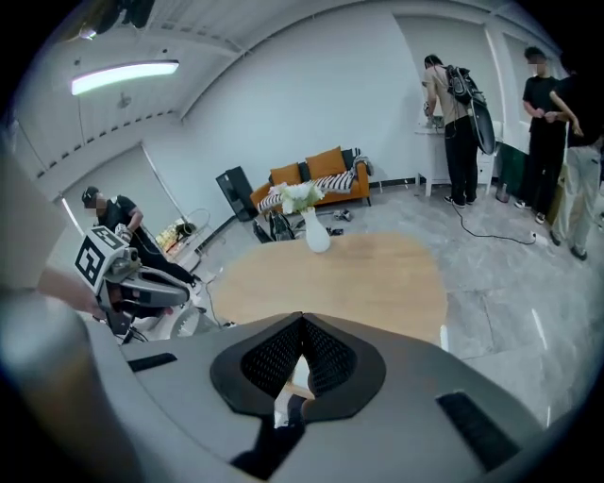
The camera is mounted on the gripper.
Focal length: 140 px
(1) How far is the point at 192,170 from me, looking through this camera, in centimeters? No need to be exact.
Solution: ~229 cm
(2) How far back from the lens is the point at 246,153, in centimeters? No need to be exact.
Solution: ~218 cm
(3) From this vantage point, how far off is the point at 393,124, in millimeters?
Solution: ~1327 mm
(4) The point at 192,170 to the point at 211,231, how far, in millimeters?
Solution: ~1371 mm
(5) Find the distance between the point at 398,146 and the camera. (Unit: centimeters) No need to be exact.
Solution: ~148 cm
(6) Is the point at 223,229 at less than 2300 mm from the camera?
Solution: No
